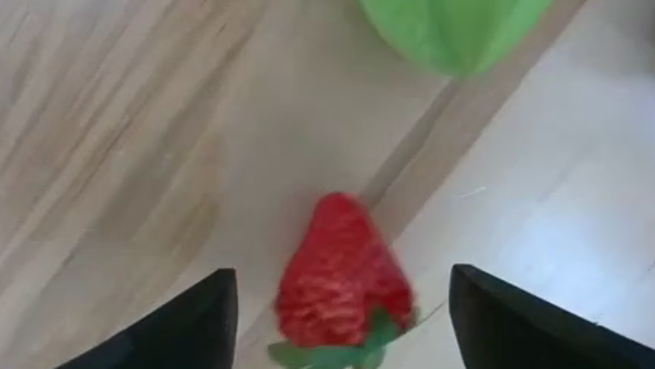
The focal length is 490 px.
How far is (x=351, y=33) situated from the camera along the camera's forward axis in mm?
109

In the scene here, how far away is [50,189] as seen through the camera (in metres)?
0.105

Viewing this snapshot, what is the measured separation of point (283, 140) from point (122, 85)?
0.037m

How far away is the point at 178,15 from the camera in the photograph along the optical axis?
0.100 meters

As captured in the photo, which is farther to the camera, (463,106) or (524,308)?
(463,106)

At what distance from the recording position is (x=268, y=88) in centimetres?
10.9

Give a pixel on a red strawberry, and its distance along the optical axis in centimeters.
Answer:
(341, 285), 9.5 centimeters

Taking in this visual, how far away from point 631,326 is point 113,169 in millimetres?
159

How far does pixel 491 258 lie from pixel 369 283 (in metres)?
0.053

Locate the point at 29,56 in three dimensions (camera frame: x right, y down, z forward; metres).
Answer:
(-0.061, -0.026, 0.096)

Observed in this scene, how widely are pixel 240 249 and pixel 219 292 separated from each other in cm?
3.0

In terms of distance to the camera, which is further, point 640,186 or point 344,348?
point 640,186

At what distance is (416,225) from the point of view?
0.128m

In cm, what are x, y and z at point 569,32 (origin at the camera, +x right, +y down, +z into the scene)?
(5.7, -3.6, 12.1)

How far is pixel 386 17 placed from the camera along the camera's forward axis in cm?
8.8

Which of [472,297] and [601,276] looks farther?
[601,276]

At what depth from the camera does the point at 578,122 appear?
0.129 m

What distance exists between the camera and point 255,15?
10.3 cm
